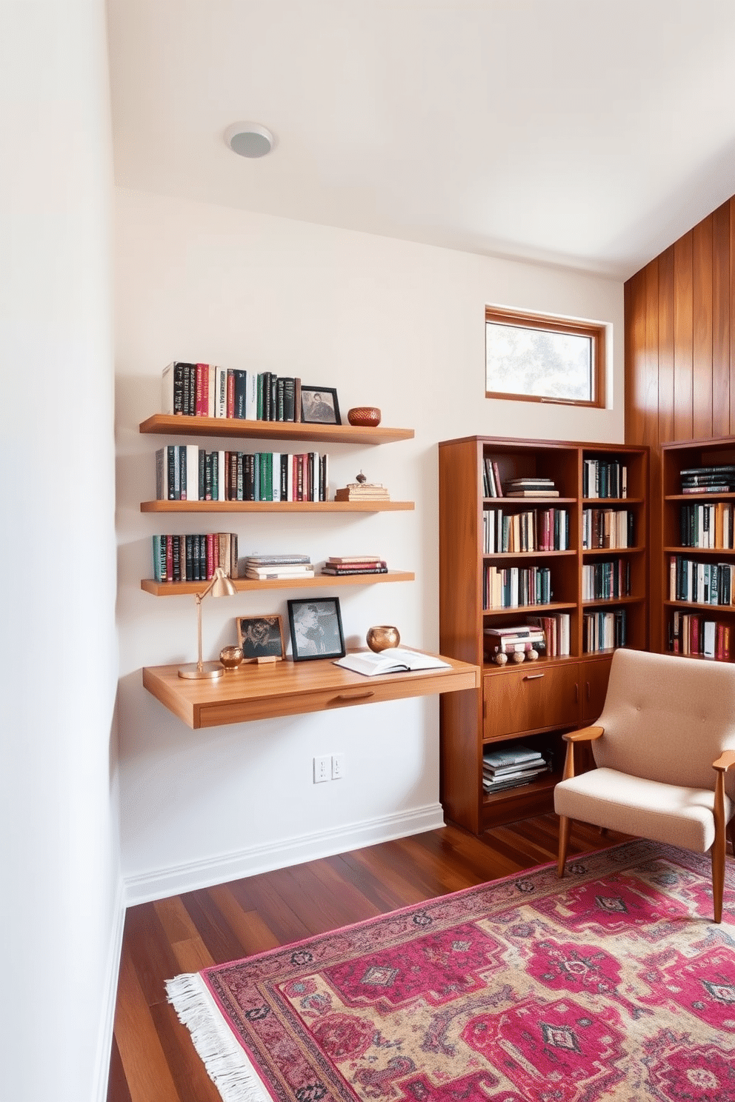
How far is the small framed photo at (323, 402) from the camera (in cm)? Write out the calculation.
Endpoints: (301, 404), (338, 404)
Real span ≈ 15.4 cm
Span in pixels = 338 - 301 = 37 px
Focal length ≈ 730 px
Depth = focal length × real span / span in pixels = 730 × 15.4 / 37 = 303.8 cm
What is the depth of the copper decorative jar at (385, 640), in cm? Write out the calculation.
Endpoints: (366, 639), (400, 639)
Real span ≈ 14.8 cm
Span in pixels = 400 - 366 = 34 px
Depth = focal length × real span / span in pixels = 730 × 14.8 / 34 = 317.8 cm
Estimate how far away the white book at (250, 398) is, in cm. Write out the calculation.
Endpoints: (252, 371), (251, 419)
Real span ≈ 18.3 cm
Span in pixels = √((252 - 251)² + (419 - 371)²) = 48 px
Depth = focal length × real span / span in pixels = 730 × 18.3 / 48 = 278.3 cm
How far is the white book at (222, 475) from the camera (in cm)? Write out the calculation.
Endpoints: (221, 450), (221, 501)
Real span ≈ 19.0 cm
Span in pixels = 501 - 450 = 51 px
Depth = focal length × real span / span in pixels = 730 × 19.0 / 51 = 272.0 cm
